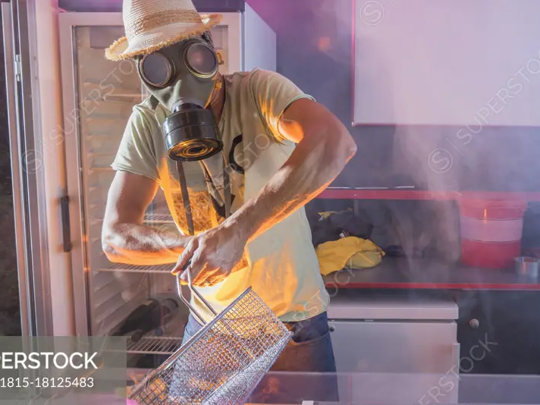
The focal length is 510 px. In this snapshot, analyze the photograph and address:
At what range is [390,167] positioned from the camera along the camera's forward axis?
9.82 ft

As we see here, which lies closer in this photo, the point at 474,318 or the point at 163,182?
the point at 163,182

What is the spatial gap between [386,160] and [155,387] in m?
2.46

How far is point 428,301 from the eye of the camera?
2.58 meters

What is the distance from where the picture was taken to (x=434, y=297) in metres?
2.63

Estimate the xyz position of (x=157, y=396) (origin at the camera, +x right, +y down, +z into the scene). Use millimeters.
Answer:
(-166, 287, 760)

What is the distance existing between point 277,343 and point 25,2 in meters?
2.07

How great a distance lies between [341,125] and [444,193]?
1579mm

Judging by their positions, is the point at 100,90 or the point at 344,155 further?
the point at 100,90

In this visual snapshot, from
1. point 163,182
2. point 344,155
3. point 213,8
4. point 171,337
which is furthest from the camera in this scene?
point 171,337

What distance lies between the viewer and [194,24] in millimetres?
1214

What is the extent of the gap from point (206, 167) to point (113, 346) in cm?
186

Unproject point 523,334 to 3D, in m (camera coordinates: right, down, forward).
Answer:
(1.35, 0.70, 2.64)

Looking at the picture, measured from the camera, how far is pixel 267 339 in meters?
1.05

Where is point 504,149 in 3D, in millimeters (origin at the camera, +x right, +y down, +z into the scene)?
(1375, -313, 2897)

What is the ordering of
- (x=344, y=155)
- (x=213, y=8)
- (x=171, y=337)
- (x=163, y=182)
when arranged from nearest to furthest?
(x=344, y=155) < (x=163, y=182) < (x=213, y=8) < (x=171, y=337)

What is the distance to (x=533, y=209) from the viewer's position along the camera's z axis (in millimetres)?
2898

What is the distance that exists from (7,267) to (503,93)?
9.09 feet

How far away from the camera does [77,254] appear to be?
8.68ft

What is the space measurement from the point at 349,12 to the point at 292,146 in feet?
5.46

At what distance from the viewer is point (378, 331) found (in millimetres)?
2511

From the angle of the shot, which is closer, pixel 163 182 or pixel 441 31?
pixel 163 182

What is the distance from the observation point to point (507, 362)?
2.66m
